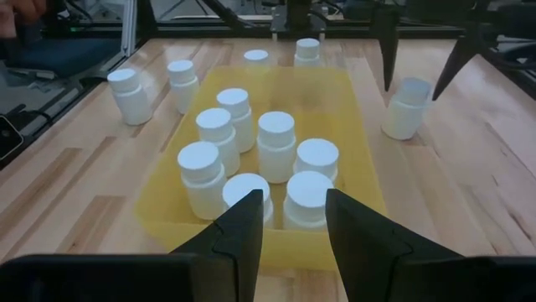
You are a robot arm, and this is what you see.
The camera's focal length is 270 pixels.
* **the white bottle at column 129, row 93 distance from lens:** 36.4 cm.
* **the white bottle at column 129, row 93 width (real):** 3.9 cm.
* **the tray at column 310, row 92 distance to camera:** 38.8 cm.
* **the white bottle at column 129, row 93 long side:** 7.6 cm.
